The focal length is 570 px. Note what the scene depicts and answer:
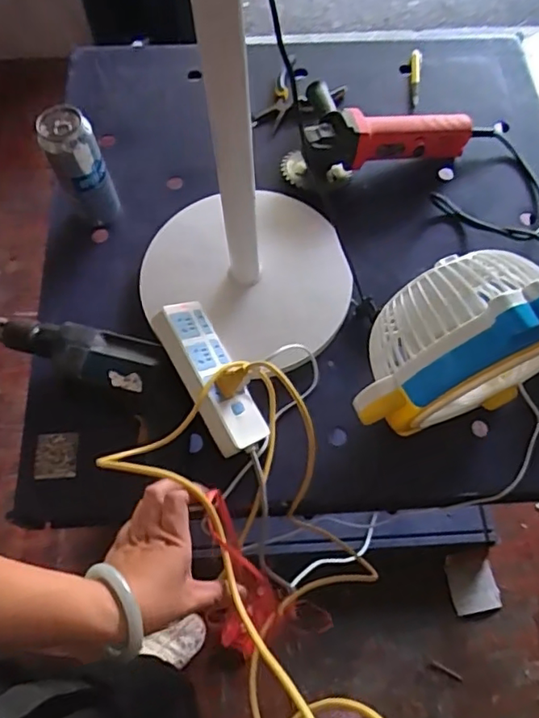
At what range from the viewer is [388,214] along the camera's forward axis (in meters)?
0.82

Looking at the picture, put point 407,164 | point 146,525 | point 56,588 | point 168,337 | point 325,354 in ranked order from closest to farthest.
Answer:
point 56,588, point 146,525, point 168,337, point 325,354, point 407,164

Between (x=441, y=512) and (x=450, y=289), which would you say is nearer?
(x=450, y=289)

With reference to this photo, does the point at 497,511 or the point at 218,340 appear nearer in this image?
the point at 218,340

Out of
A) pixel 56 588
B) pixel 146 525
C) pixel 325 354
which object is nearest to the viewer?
pixel 56 588

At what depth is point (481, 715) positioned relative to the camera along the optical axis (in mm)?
1094

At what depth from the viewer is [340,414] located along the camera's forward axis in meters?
0.70

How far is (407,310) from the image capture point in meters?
0.59

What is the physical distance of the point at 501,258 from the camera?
0.56 meters

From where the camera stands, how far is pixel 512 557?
123.1cm

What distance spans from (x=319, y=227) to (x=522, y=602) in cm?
92.8

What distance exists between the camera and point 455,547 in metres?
1.20

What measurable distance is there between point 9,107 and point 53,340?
113.5 cm

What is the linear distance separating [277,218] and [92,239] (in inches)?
10.45

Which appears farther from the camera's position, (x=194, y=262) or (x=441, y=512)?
(x=441, y=512)

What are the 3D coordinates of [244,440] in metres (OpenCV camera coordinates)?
(-0.028, 0.093, 0.651)

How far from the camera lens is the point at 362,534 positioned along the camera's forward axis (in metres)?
1.16

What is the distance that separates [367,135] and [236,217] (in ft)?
0.87

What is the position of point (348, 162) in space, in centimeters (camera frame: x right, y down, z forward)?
(11.1, -27.5, 80.5)

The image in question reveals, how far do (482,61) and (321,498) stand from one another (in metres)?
0.78

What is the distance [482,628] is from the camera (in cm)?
116.9

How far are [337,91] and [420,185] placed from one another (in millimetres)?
212

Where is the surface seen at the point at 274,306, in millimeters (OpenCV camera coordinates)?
(7, -68, 738)
